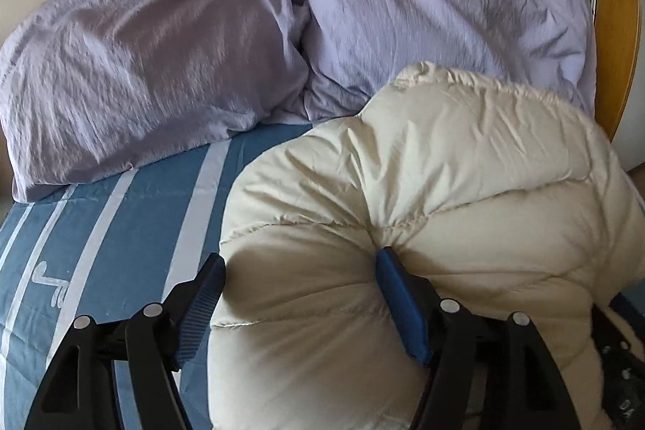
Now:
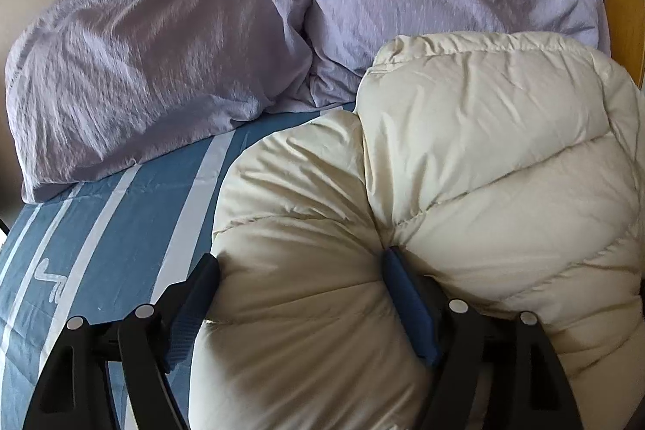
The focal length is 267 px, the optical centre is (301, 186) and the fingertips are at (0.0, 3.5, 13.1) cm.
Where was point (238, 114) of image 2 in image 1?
[235, 125]
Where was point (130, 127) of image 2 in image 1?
[128, 133]
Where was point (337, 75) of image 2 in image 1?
[331, 91]
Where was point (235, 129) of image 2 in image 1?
[231, 138]
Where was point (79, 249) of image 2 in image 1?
[80, 253]
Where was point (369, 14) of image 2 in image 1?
[366, 36]
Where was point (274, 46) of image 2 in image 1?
[273, 61]
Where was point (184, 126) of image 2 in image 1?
[182, 133]
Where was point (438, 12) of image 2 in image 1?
[431, 38]
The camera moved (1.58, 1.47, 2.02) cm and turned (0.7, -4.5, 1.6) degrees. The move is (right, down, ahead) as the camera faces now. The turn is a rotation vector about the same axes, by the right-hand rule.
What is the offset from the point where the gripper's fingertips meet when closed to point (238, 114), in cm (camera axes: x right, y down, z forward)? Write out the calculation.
Same point in image 1: (235, 125)
Lens distortion: small
With the camera's turn undone = (235, 125) rotated by (-0.7, 4.5, -1.6) degrees = (255, 131)
Parallax in x = 255 - 238 = 17 px
Pixels from centre = 255 - 301 = -46 px
Depth = (focal length * move right - pixels from centre * move ahead) / parallax = (267 * 1.58 - (-46) * 2.02) / 17 = (421.86 - (-92.92)) / 17 = 514.78 / 17 = 30.3 cm
Right of the camera ≈ -7.5 cm
Down from the camera ≈ -8.4 cm
Offset = (right, down, depth) - fingertips = (-7.5, -8.4, 30.3) - (0.0, 3.5, 13.1) = (-7.5, -11.9, 17.2) cm
Would closing now pinch that exact spot? no
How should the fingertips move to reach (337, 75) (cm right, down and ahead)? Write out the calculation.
Same point in image 1: (331, 91)
Lens distortion: too large to triangulate
Estimated depth ≈ 29.0 cm
Right of the camera ≈ 4.2 cm
Down from the camera ≈ -12.8 cm
Offset = (right, down, depth) - fingertips = (4.2, -12.8, 29.0) - (0.0, 3.5, 13.1) = (4.2, -16.3, 15.9) cm
Would closing now pinch that exact spot? no
